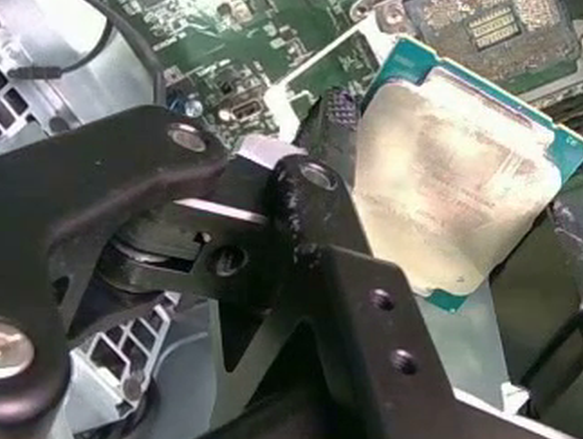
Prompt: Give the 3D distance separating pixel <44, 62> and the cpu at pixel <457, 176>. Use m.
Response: 0.258 m

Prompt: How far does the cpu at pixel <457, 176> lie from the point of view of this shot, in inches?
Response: 5.3 in

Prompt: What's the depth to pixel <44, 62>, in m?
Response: 0.340 m

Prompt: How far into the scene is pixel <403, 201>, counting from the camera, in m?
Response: 0.137 m

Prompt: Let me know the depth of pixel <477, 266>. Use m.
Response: 0.143 m

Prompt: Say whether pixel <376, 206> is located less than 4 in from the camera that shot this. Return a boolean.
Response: false

